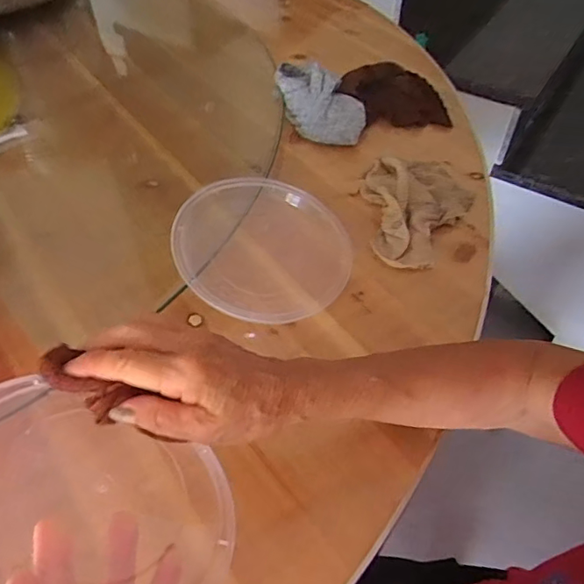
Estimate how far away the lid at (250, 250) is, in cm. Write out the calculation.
Opposite edges: (170, 250), (351, 250)
Actual size ~ 17.7 cm
Size in the image = 351 - 170 = 181 px
Focal length ~ 530 px
Distance from the camera = focal length * actual size / size in the image = 530 * 17.7 / 181 = 51.8 cm
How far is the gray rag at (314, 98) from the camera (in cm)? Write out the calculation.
Opposite edges: (280, 64), (354, 145)
Actual size ~ 14.0 cm
Size in the image = sqrt((354 - 280)**2 + (145 - 64)**2) = 110 px
Distance from the camera = focal length * actual size / size in the image = 530 * 14.0 / 110 = 67.5 cm
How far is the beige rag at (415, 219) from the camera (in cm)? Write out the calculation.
Opposite edges: (360, 194), (473, 195)
Actual size ~ 12.1 cm
Size in the image = sqrt((473 - 360)**2 + (195 - 194)**2) = 113 px
Distance from the camera = focal length * actual size / size in the image = 530 * 12.1 / 113 = 56.8 cm
